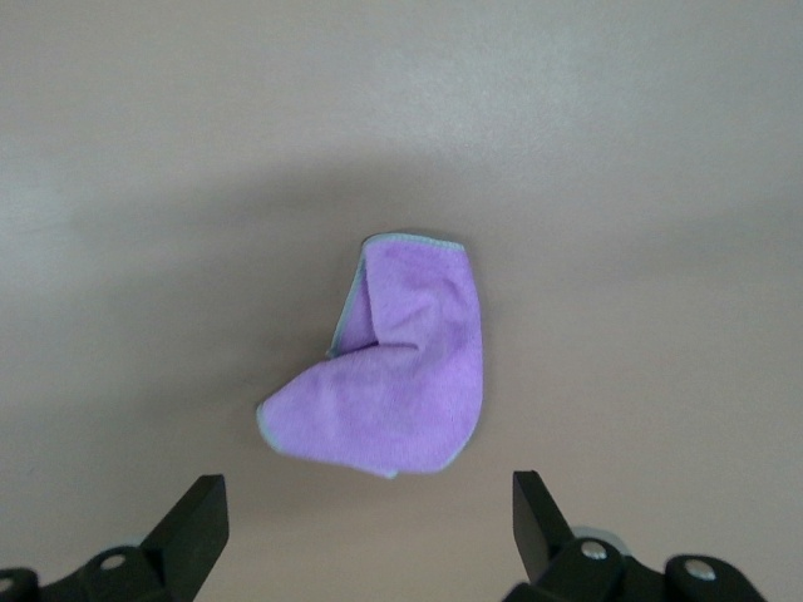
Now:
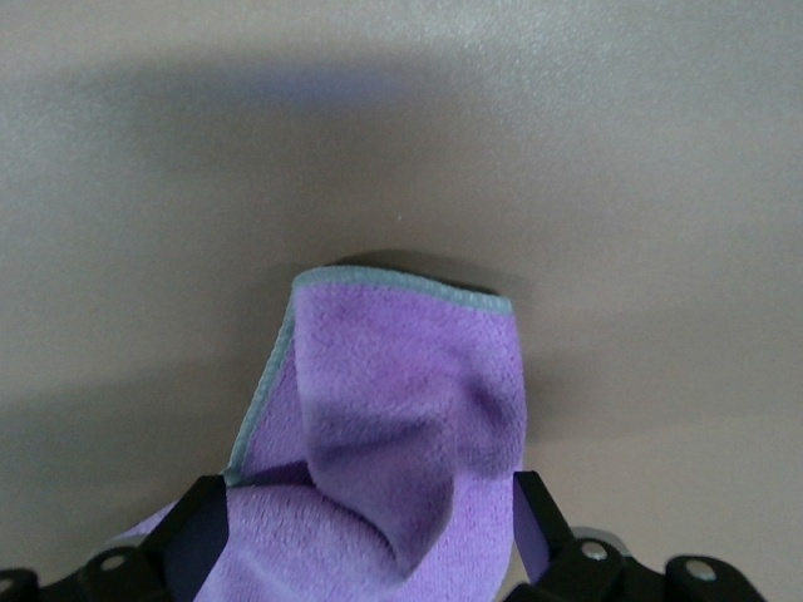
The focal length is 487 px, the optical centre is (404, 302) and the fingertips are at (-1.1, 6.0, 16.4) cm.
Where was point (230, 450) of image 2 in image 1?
[331, 339]
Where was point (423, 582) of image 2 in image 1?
[435, 402]
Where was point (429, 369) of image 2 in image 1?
[428, 279]
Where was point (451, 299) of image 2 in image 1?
[435, 245]
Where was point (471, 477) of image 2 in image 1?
[457, 332]
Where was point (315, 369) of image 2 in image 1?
[376, 279]
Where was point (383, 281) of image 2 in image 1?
[404, 239]
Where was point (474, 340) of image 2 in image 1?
[448, 264]
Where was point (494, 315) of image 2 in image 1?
[456, 251]
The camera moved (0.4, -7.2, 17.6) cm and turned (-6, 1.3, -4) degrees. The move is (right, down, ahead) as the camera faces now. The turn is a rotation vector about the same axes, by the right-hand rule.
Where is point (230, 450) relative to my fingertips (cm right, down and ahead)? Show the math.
Same point in image 1: (331, 339)
Lens distortion: small
Without the rotation = (331, 339) rotated by (6, -1.3, 4) degrees = (319, 282)
Disparity in y = 282 - 450 = -168 px
Pixels from centre = 282 - 302 = -20 px
Depth = (focal length * move down - pixels from centre * move ahead) / disparity = (487 * (-7.2) - (-20) * 17.6) / (-168) = (-3506.4 - (-352)) / (-168) = -3154.4 / (-168) = 18.8 cm
Right of the camera = (x - centre x) * depth / focal length = (230 - 404) * 18.8 / 487 = -6.7 cm
Down from the camera = (y - centre y) * depth / focal length = (450 - 302) * 18.8 / 487 = 5.7 cm
From the fingertips = (right, down, depth) - fingertips = (-6.7, 5.7, 18.8) - (-1.1, 6.0, 16.4) = (-5.6, -0.3, 2.4) cm
If I closed now, would that point be between the fingertips? no
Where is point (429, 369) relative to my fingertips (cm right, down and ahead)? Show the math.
Same point in image 1: (428, 279)
Lens distortion: small
Without the rotation = (428, 279) rotated by (6, -1.3, 4) degrees = (420, 229)
Disparity in y = 229 - 369 = -140 px
Pixels from centre = 229 - 302 = -73 px
Depth = (focal length * move down - pixels from centre * move ahead) / disparity = (487 * (-7.2) - (-73) * 17.6) / (-140) = (-3506.4 - (-1284.8)) / (-140) = -2221.6 / (-140) = 15.9 cm
Right of the camera = (x - centre x) * depth / focal length = (429 - 404) * 15.9 / 487 = 0.8 cm
Down from the camera = (y - centre y) * depth / focal length = (369 - 302) * 15.9 / 487 = 2.2 cm
From the fingertips = (right, down, depth) - fingertips = (0.8, 2.2, 15.9) - (-1.1, 6.0, 16.4) = (1.9, -3.8, -0.5) cm
If I closed now, would that point be between the fingertips? no
